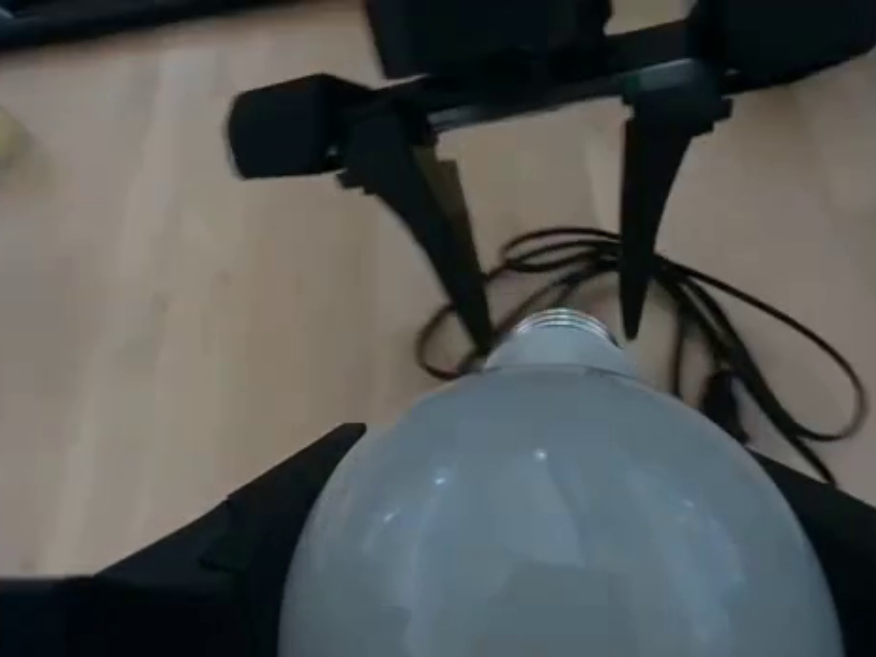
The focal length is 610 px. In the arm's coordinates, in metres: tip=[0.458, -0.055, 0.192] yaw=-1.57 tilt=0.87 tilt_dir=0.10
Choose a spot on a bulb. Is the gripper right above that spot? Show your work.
Bulb: at (401, 529)
Going straight down, the gripper lands at: (517, 452)
Offset right in the image ~ -0.012 m
Offset up in the image ~ -0.022 m
Image right, in the arm's axes = (cos(yaw), sin(yaw)) = (cos(-1.57), sin(-1.57)) = (0.001, -1.000)
Image up, in the arm's axes = (-sin(yaw), cos(yaw)) = (1.000, 0.001)
Move = offset right * image right + offset up * image up = -0.012 * (0.001, -1.000) + (-0.022) * (1.000, 0.001) = (-0.022, 0.012) m
Goal = tip + move = (0.458, -0.055) + (-0.022, 0.012) = (0.436, -0.043) m
Length of the move = sqrt((-0.022)**2 + 0.012**2) = 0.025 m
Lined up (within 0.02 m)? 0.025 >= 0.02, so no
